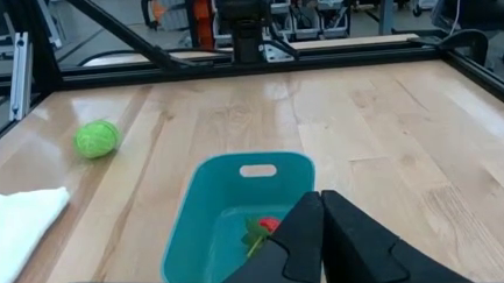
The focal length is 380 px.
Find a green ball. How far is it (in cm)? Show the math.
Location: (98, 135)
Edge pixels: (77, 149), (116, 129)
Size in the image = sqrt((116 - 77)**2 + (149 - 129)**2) = 44 px
True size ~ 5.1 cm
Depth = focal length * true size / size in the image = 380 * 5.1 / 44 = 44.0 cm
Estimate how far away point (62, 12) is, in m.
3.597
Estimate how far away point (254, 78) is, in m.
0.687
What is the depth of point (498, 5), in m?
2.741
